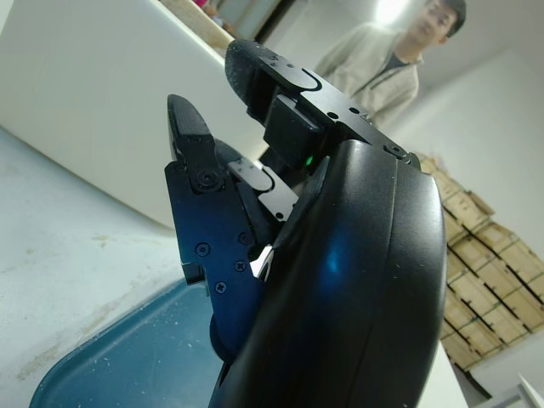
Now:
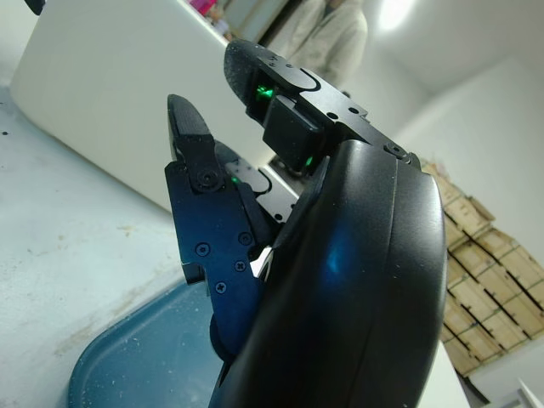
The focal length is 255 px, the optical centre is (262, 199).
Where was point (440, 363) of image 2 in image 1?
[439, 363]
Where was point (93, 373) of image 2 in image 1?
[58, 397]
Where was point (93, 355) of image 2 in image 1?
[57, 378]
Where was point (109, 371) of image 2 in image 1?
[75, 394]
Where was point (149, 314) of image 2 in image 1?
[122, 330]
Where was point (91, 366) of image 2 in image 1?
[55, 390]
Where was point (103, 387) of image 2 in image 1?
out of view
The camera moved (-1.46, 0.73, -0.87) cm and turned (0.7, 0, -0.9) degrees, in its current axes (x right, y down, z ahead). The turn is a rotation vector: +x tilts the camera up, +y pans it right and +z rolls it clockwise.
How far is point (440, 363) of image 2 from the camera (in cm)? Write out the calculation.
Same point in image 1: (439, 363)
Lens distortion: small
With the camera's turn undone = (439, 363) rotated by (-0.7, 0, 0.9) degrees = (438, 370)
Shift in y = 370 − 363 = 7 px, too small to triangulate
Estimated depth ≈ 55.1 cm
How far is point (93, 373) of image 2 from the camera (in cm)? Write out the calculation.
Same point in image 1: (58, 397)
Lens distortion: too large to triangulate
Estimated depth ≈ 12.3 cm
